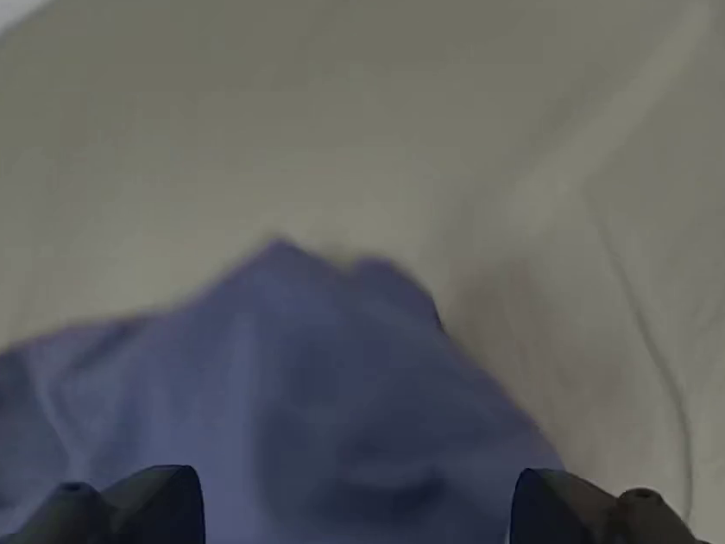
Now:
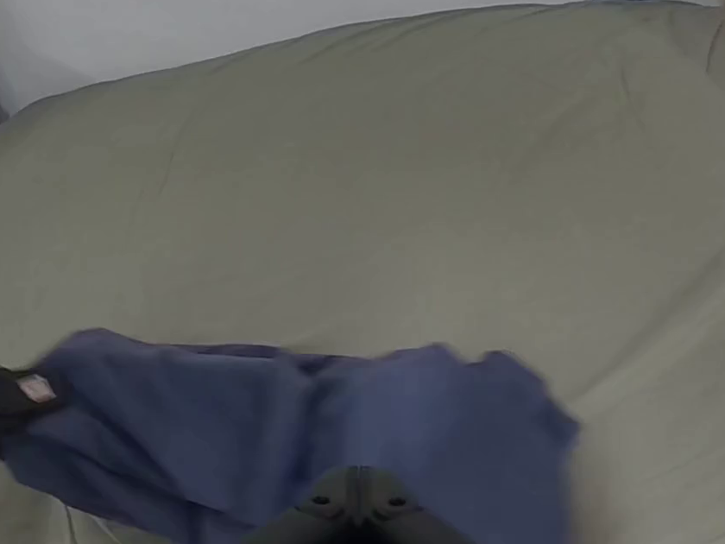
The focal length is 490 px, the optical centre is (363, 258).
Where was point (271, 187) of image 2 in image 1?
[54, 138]
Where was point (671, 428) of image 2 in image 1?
[493, 372]
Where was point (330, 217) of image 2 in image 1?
[100, 157]
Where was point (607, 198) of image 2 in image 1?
[413, 49]
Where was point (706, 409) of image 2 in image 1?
[549, 335]
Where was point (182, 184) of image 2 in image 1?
out of view
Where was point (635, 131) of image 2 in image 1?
out of view
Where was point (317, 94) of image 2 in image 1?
[115, 13]
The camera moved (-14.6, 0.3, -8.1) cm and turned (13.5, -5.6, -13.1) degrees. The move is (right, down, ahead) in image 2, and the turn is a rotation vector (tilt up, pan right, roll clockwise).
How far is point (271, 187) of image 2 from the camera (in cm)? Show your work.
Same point in image 1: (54, 138)
Lens distortion: too large to triangulate
Depth by eye ≈ 57.7 cm
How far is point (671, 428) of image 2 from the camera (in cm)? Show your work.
Same point in image 1: (493, 372)
Lens distortion: too large to triangulate
Depth by eye ≈ 27.6 cm
